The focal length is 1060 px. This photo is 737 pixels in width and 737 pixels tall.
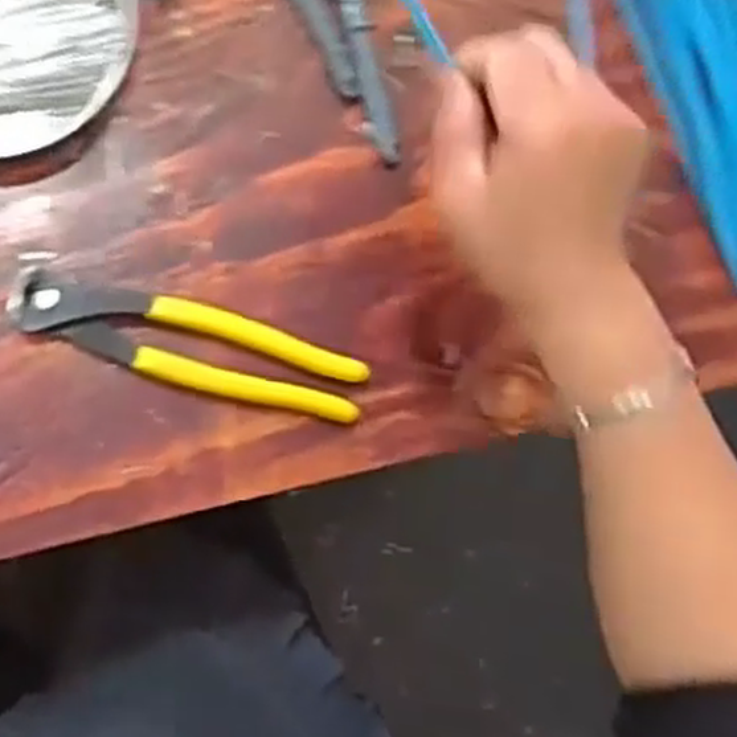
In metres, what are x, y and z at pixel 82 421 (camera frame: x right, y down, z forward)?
(-0.136, 0.025, 0.492)

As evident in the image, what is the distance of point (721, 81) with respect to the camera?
22.37 inches

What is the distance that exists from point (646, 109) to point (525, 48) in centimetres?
18.2

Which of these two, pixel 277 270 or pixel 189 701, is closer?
pixel 277 270

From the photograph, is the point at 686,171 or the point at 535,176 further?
the point at 686,171

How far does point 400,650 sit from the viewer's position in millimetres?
1297

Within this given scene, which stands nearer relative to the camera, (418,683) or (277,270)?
(277,270)

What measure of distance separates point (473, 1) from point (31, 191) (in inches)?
9.59

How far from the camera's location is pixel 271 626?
0.641m

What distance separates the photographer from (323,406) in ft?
1.648

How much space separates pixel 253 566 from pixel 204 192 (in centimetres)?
25.6

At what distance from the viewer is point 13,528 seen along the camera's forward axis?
48.1cm

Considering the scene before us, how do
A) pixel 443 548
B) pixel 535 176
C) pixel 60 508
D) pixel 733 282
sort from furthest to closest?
pixel 443 548
pixel 733 282
pixel 60 508
pixel 535 176

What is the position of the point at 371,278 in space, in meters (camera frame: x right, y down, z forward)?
(0.000, -0.043, 0.533)

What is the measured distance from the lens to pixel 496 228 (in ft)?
1.412

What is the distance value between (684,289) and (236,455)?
24.9 centimetres

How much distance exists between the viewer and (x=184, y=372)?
49.1 centimetres

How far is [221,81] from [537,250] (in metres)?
0.194

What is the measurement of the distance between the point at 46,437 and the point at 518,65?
258mm

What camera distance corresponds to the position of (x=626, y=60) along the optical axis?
0.583 m

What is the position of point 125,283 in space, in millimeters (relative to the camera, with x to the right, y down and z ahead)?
(-115, -40, 496)

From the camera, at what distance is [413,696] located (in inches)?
50.79

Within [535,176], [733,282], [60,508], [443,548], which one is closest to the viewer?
[535,176]
